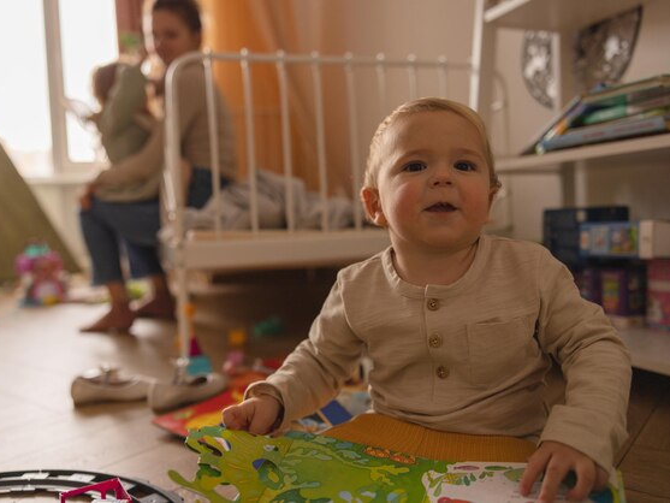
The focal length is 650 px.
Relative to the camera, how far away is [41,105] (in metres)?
3.85

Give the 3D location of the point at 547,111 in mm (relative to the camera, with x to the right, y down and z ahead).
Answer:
(593, -390, 1809)

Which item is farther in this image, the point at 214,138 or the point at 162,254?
the point at 162,254

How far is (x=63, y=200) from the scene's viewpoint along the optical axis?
3.94 metres

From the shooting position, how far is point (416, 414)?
0.75m

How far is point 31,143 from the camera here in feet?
12.6

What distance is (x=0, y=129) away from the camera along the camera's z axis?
12.1 ft

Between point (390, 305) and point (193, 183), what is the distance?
46.3 inches

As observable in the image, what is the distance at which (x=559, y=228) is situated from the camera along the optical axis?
1.52m

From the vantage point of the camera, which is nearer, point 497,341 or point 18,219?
point 497,341

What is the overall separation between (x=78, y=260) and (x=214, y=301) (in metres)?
1.70

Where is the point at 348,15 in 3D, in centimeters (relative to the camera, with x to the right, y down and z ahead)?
(5, -93, 253)

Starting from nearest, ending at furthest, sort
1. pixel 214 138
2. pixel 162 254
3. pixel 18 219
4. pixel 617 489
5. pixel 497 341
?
1. pixel 617 489
2. pixel 497 341
3. pixel 214 138
4. pixel 162 254
5. pixel 18 219

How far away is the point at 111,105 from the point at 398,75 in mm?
979

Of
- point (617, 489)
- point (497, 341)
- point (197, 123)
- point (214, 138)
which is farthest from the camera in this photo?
point (197, 123)

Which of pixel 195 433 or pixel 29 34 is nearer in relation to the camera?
pixel 195 433

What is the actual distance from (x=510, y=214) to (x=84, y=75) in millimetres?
3072

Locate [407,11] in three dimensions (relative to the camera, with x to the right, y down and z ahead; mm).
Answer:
(254, -845, 2278)

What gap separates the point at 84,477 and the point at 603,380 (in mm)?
672

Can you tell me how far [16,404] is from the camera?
1.28m

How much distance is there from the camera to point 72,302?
9.33 ft

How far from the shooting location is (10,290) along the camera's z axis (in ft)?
11.0

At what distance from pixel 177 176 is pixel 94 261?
900 millimetres
